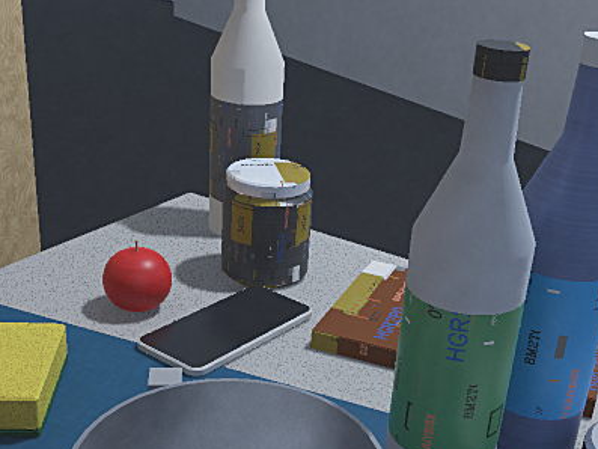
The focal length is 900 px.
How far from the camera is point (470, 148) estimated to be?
522 mm

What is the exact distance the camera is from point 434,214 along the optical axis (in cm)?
53.5

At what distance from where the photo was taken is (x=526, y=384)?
2.035 feet

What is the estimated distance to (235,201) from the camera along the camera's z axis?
0.860m

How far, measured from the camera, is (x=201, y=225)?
3.370 feet

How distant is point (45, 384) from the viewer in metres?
0.658

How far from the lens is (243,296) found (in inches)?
33.45

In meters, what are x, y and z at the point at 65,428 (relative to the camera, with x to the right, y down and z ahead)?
(-0.169, 0.148, 0.655)

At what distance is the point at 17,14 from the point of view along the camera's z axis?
47.30 inches

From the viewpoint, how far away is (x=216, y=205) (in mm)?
995
